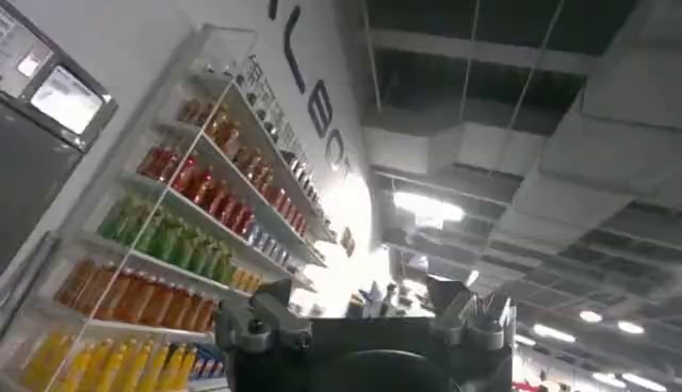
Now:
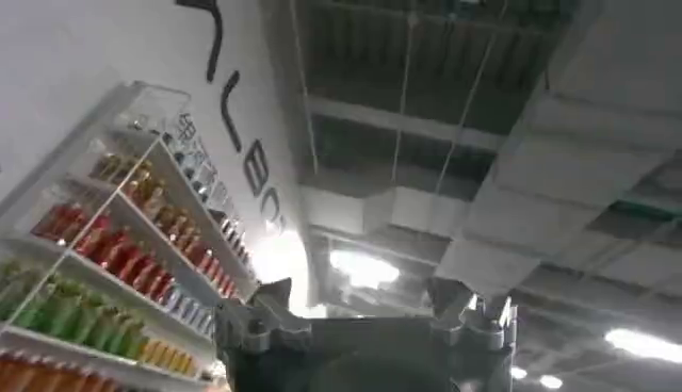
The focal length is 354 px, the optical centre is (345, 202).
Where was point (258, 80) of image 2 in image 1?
[319, 14]
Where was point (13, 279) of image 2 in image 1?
[129, 213]
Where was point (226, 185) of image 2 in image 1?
[293, 127]
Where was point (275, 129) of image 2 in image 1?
[337, 67]
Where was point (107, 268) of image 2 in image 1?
[199, 204]
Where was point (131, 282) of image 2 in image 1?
[219, 217]
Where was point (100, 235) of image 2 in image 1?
[191, 174]
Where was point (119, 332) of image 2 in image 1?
[213, 261]
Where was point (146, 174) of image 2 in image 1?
[223, 116]
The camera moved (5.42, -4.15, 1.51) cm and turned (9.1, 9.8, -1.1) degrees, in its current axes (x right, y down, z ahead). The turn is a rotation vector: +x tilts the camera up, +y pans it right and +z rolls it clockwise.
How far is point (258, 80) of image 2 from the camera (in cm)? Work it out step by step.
In image 1: (319, 14)
Lens distortion: small
Corrected for the turn = (319, 14) rotated by (-9.1, -9.8, 1.1) degrees = (264, 76)
Shift in x = 264 - 258 = 6 px, too small to triangulate
Estimated depth ≈ 350.6 cm
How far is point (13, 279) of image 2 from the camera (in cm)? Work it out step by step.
In image 1: (129, 213)
Lens distortion: small
Corrected for the turn = (129, 213) rotated by (-9.1, -9.8, 1.1) degrees = (29, 270)
Shift in x = 29 - 13 = 16 px
Pixels from centre = 29 - 345 = -316 px
Depth = (focal length * move right - pixels from centre * move ahead) / shift = (354 * 5.42 - (-316) * 1.51) / 16 = (1918.68 - (-477.16)) / 16 = 2395.84 / 16 = 149.7 cm
